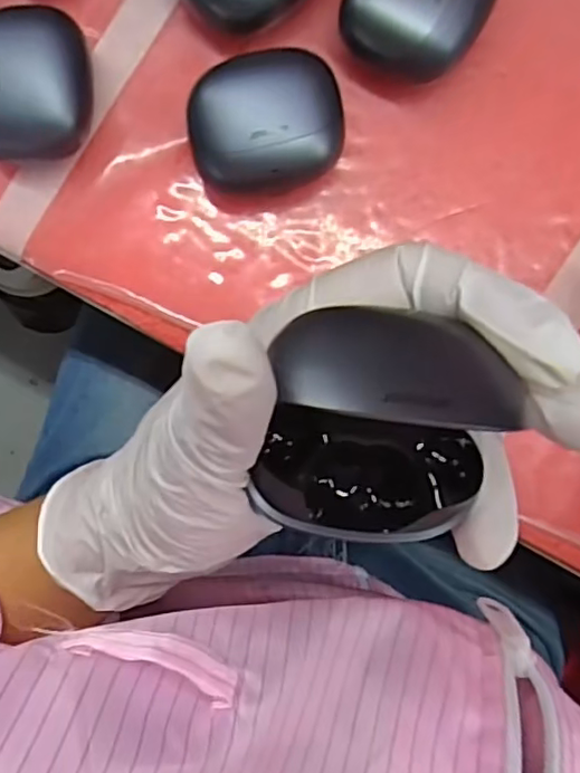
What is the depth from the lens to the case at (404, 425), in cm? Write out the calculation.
Opposite edges: (268, 426), (526, 426)
Real size parallel to the image plane ≈ 6.1 cm
Size in pixels = 526 − 268 = 258 px
Focal length ≈ 670 px
Depth = focal length × real size ÷ size in pixels = 670 × 6.1 ÷ 258 = 15.8 cm
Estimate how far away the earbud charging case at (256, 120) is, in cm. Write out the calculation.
Opposite edges: (187, 120), (343, 120)
Real size parallel to the image plane ≈ 5.9 cm
Size in pixels = 343 − 187 = 156 px
Depth = focal length × real size ÷ size in pixels = 670 × 5.9 ÷ 156 = 25.3 cm
